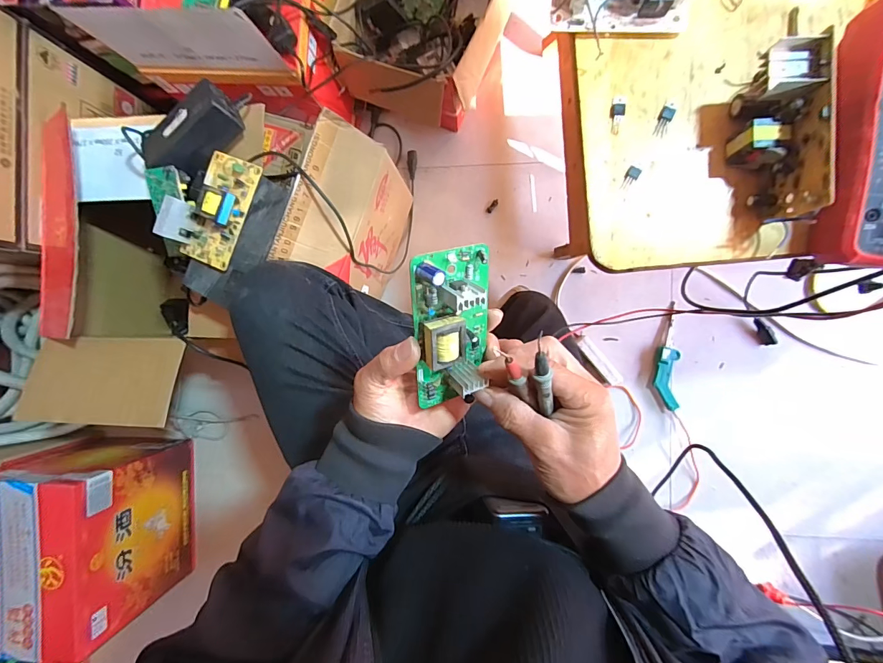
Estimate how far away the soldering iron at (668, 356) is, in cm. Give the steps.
Edge pixels: (670, 312), (667, 410)
Physical span across the view ~ 20.3 cm
Span in the image = sqrt((670 - 667)**2 + (410 - 312)**2) = 98 px
Focal length ~ 400 px
Distance = focal length * physical span / span in the image = 400 * 20.3 / 98 = 82.9 cm
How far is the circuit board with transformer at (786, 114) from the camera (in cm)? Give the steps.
Edge pixels: (780, 38), (780, 220)
Physical span across the view ~ 13.4 cm
Span in the image = 220 - 38 = 182 px
Distance = focal length * physical span / span in the image = 400 * 13.4 / 182 = 29.5 cm
